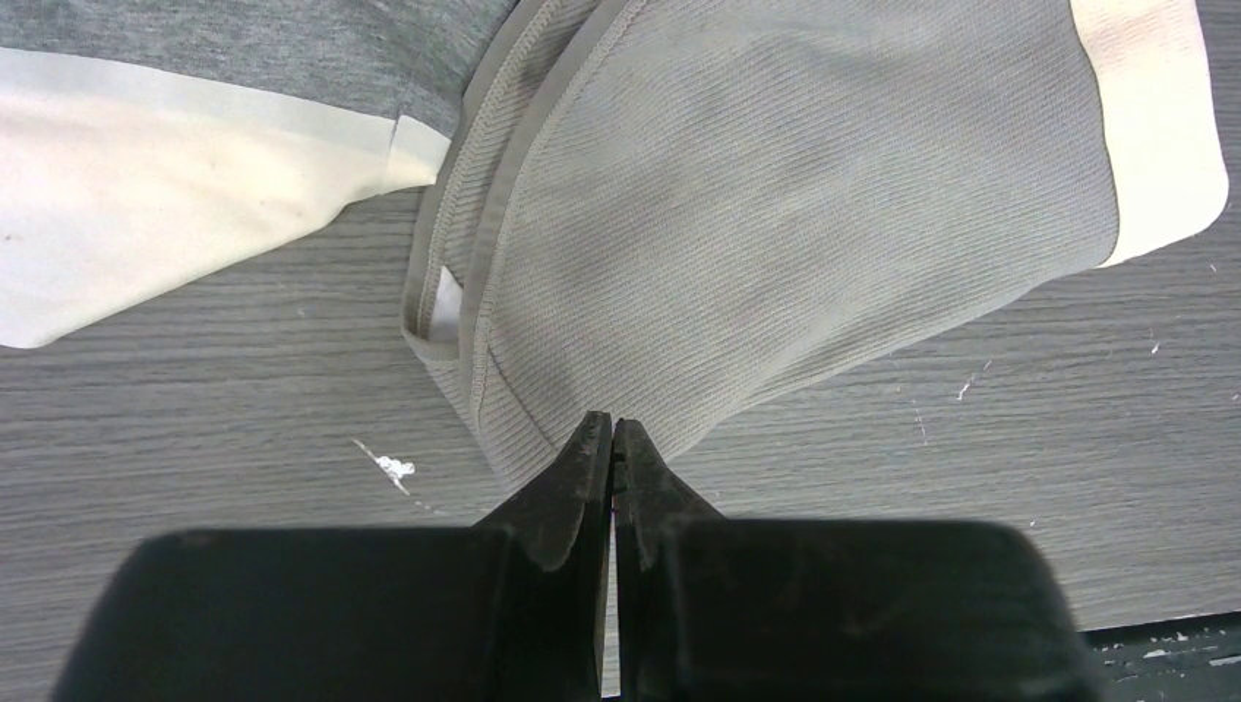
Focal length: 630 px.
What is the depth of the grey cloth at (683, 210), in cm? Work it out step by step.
Real size ≈ 19.9 cm
Opposite edges: (406, 318), (1085, 54)
Apparent size = √((1085 - 406)² + (318 - 54)²) = 729 px
Distance = focal length · real size / apparent size = 630 · 19.9 / 729 = 17.2 cm
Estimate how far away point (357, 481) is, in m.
0.189
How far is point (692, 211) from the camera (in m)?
0.174
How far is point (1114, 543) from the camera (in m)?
0.256
